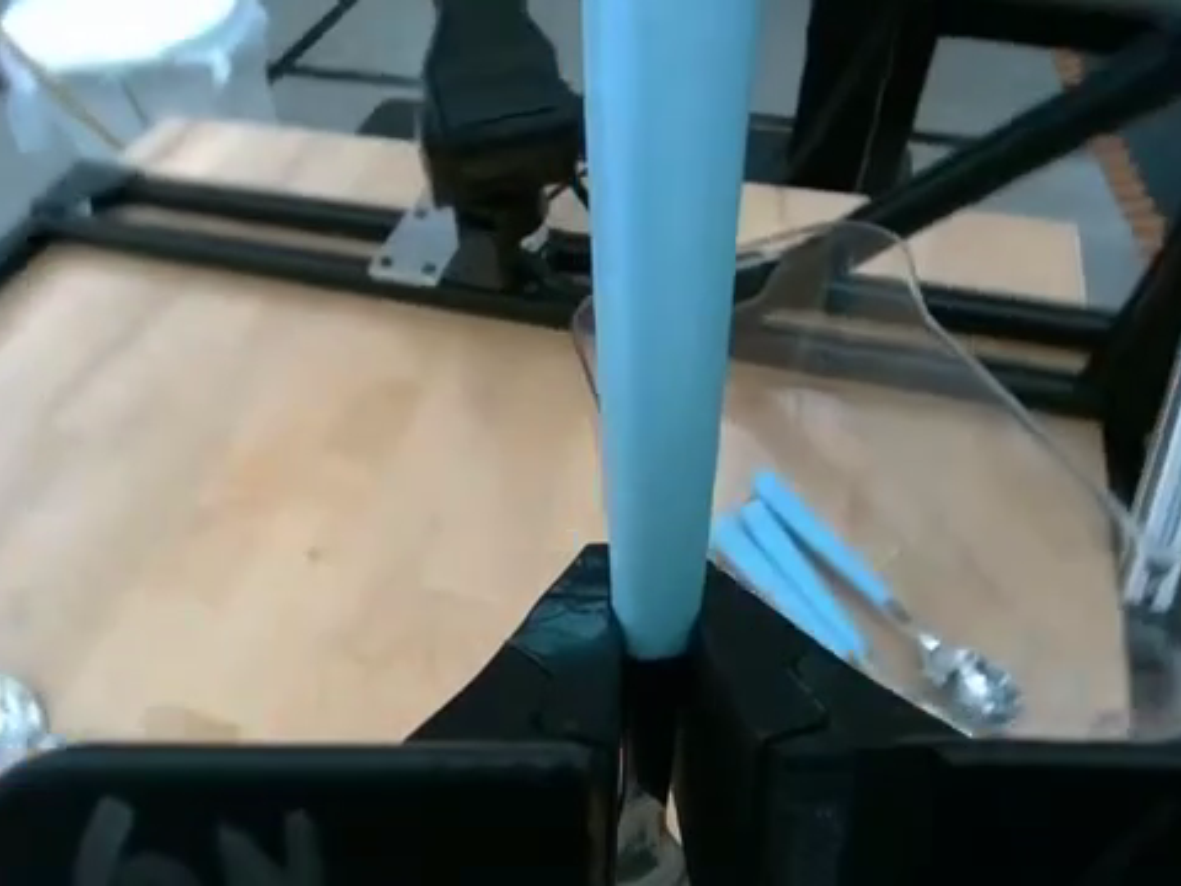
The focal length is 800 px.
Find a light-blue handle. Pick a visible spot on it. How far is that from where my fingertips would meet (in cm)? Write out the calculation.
Where the fingertips would meet: pixel (619, 590), depth ≈ 11.0 cm
Light-blue handle: pixel (815, 537), depth ≈ 39.0 cm
Ahead = object depth − fingertip depth = 39.0 − 11.0 = 28.0 cm
Right of the fingertips ≈ 12.2 cm
Down from the fingertips ≈ 2.4 cm
Straight-line distance = √(ahead² + right² + down²) = √(28.0² + 12.2² + 2.4²) = 30.6 cm
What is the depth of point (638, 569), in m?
0.08
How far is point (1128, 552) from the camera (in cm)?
38.1
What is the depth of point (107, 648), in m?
0.39
